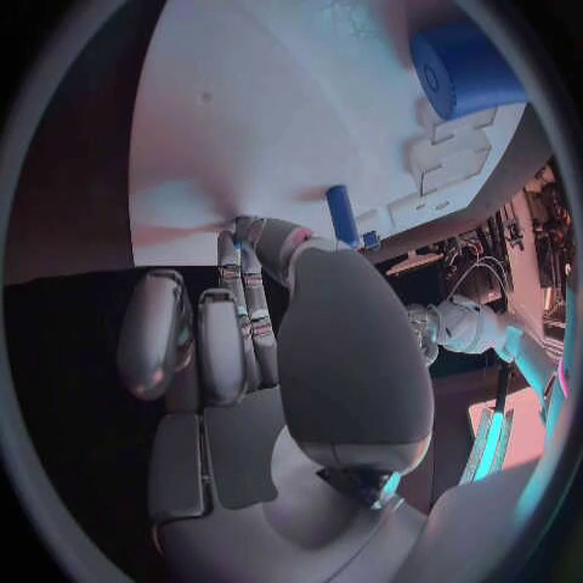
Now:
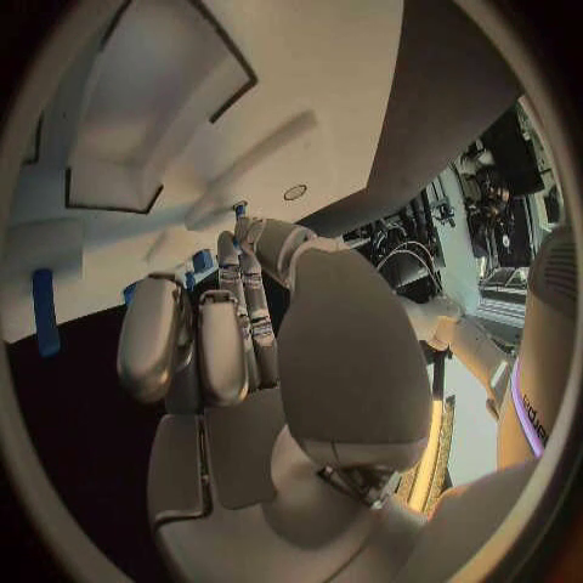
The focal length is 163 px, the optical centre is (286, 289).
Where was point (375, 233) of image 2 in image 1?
[448, 250]
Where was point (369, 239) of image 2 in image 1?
[442, 255]
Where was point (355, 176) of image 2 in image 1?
[465, 199]
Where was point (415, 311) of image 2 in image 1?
[491, 317]
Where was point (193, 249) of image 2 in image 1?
[369, 228]
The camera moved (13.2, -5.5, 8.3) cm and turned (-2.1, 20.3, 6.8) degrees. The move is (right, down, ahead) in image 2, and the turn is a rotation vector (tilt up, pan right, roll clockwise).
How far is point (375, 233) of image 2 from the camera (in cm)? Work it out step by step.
Same point in image 1: (448, 250)
Lens distortion: too large to triangulate
Depth by eye ≈ 125.1 cm
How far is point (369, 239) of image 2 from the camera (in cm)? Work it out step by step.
Same point in image 1: (442, 255)
Lens distortion: too large to triangulate
Depth by eye ≈ 135.7 cm
